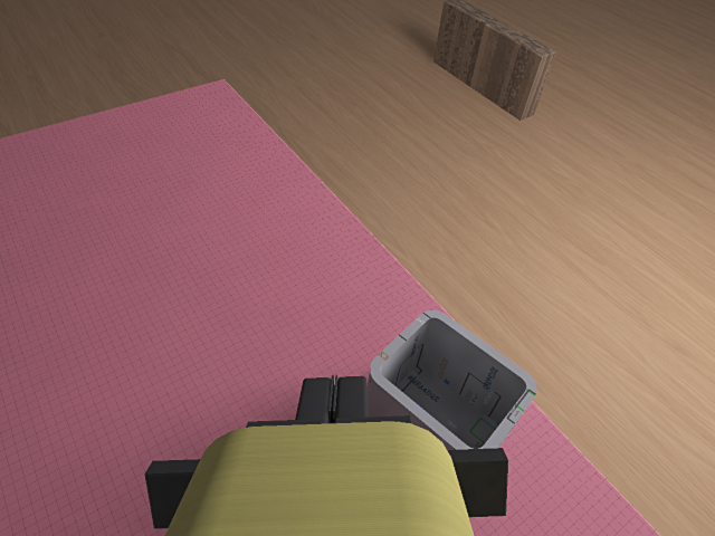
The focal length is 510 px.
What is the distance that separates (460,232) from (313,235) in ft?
4.400

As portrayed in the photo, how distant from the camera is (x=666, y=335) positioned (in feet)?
5.310

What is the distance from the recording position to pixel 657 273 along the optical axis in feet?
5.888

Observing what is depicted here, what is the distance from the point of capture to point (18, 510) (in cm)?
39.0

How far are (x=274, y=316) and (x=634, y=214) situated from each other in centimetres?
189.0

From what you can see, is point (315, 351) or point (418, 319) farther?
point (315, 351)

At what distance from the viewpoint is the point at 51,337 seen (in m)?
0.491

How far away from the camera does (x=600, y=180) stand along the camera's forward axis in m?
2.122

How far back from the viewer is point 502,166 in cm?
214.2

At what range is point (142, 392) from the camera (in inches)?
18.09

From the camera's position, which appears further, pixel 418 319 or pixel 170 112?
pixel 170 112

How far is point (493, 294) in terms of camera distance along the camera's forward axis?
1687 mm

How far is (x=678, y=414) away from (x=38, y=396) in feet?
5.159

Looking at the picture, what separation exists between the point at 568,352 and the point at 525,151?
3.350 ft

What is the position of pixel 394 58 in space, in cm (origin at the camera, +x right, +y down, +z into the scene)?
(19.8, -110.7, 270.4)

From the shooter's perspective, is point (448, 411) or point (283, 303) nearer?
point (448, 411)

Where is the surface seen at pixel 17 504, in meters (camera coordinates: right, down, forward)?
(-0.262, 0.182, 0.393)
